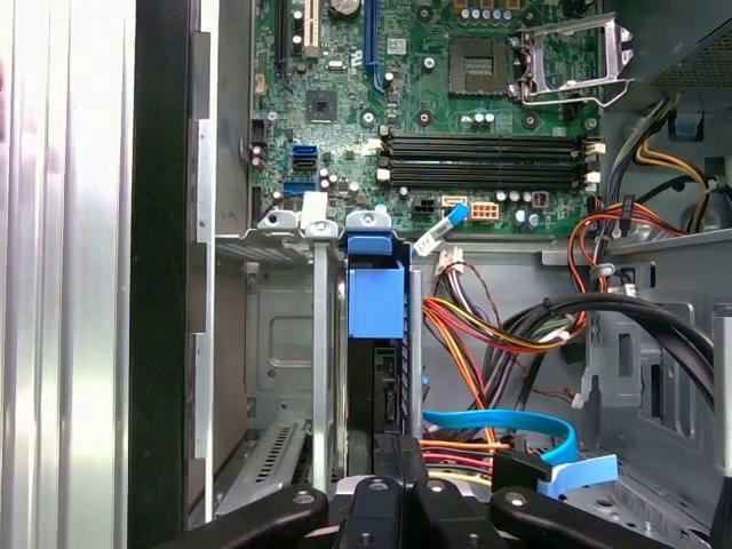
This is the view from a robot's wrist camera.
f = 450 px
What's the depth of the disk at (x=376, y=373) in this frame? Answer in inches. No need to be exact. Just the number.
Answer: 7
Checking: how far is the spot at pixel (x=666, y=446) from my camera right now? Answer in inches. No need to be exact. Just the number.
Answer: 10
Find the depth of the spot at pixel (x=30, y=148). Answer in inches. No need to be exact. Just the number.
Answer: 13
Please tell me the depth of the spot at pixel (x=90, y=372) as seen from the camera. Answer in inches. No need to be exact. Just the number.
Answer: 13
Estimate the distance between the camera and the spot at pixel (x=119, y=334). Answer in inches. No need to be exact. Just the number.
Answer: 13
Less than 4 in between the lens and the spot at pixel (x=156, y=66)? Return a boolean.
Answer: False
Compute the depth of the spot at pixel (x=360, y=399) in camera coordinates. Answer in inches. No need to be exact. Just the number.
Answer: 7
